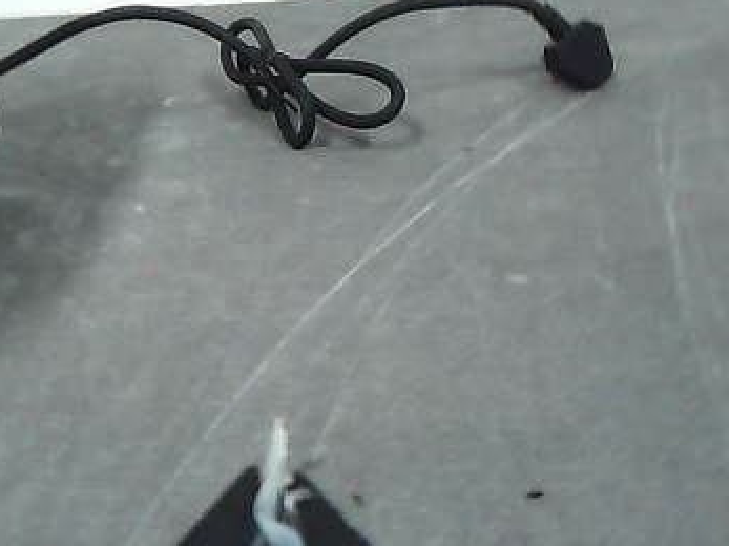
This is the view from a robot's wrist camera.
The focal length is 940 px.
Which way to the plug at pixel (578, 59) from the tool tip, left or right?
right
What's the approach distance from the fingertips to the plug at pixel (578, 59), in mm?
404 mm
